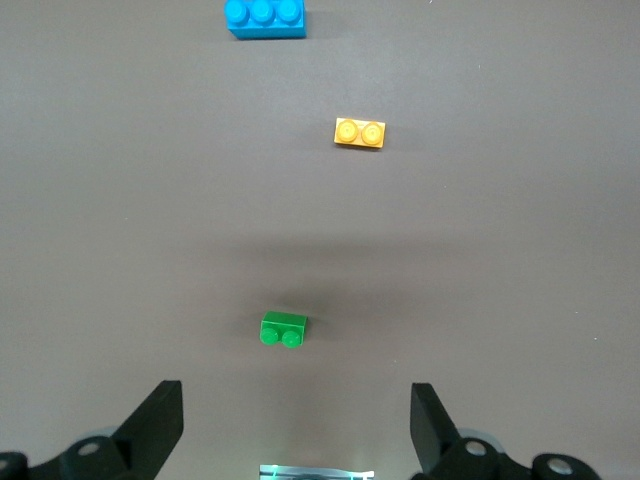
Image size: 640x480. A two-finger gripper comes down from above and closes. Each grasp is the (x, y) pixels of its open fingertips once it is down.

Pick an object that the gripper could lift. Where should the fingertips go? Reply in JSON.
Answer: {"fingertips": [[255, 319], [311, 334]]}

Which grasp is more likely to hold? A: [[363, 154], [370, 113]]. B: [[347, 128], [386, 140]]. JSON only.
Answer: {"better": "A", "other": "finger_hits_object"}

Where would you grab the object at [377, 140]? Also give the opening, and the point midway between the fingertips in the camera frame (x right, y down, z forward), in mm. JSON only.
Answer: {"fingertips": [[356, 152], [361, 113]], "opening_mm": 51, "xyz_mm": [48, -149, 522]}

